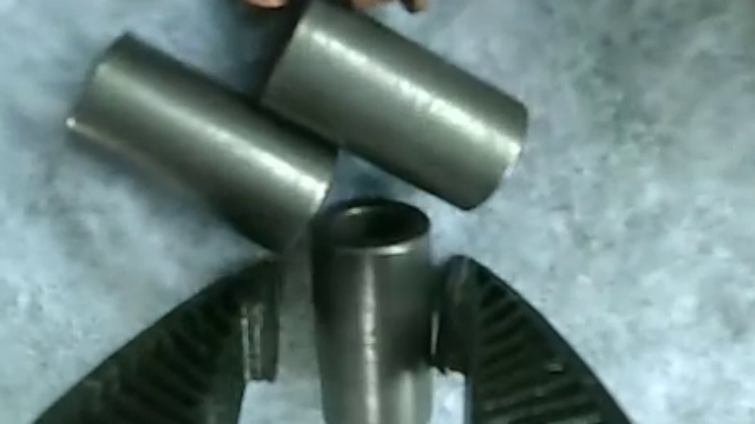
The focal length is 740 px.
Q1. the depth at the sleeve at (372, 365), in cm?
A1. Approximately 10.6 cm

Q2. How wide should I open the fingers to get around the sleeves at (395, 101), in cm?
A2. Approximately 1.7 cm

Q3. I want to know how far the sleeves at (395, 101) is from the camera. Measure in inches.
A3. Approximately 3.8 in

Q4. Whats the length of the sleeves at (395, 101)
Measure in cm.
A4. Approximately 3.4 cm

